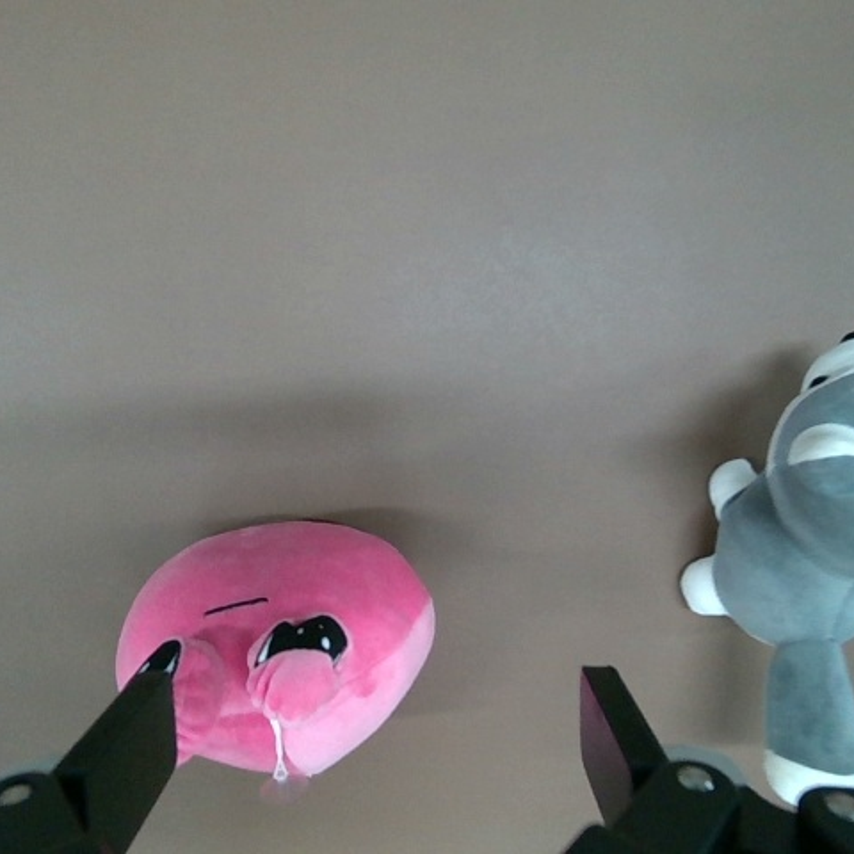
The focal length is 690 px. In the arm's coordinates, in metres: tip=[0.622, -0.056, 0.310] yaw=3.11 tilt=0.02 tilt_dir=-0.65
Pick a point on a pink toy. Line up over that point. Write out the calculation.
Pink toy: pixel (303, 621)
Where the gripper would land: (410, 467)
Offset right in the picture ~ -0.048 m
Offset up in the picture ~ -0.051 m
Picture right, in the arm's axes = (cos(yaw), sin(yaw)) = (cos(3.11), sin(3.11)) = (-1.000, 0.032)
Picture up, in the arm's axes = (-sin(yaw), cos(yaw)) = (-0.032, -1.000)
Move = offset right * picture right + offset up * picture up = -0.048 * (-1.000, 0.032) + (-0.051) * (-0.032, -1.000) = (0.050, 0.049) m
New position = tip + move = (0.622, -0.056) + (0.050, 0.049) = (0.672, -0.007) m
Distance to move = sqrt(0.050**2 + 0.049**2) = 0.070 m
Lined up before moving (within 0.02 m)? 0.070 >= 0.02, so no
